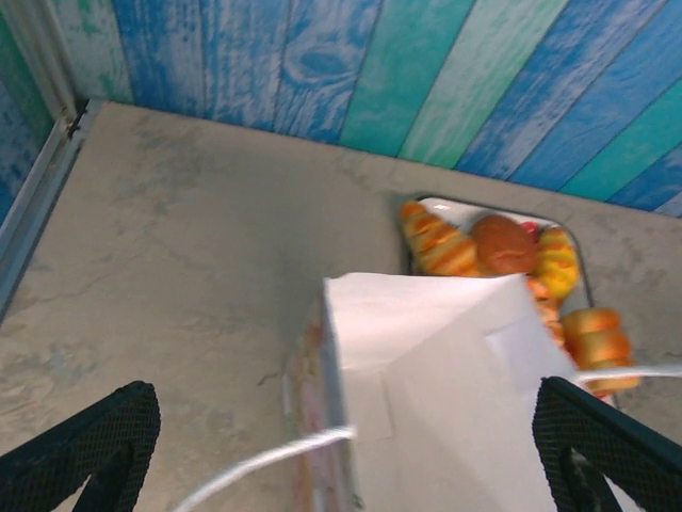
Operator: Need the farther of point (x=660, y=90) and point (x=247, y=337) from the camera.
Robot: That's point (x=660, y=90).
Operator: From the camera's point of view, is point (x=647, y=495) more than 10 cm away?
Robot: No
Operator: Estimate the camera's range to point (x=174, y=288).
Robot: Maybe 45.0 cm.
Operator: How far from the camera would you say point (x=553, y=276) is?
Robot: About 53.9 cm from the camera.
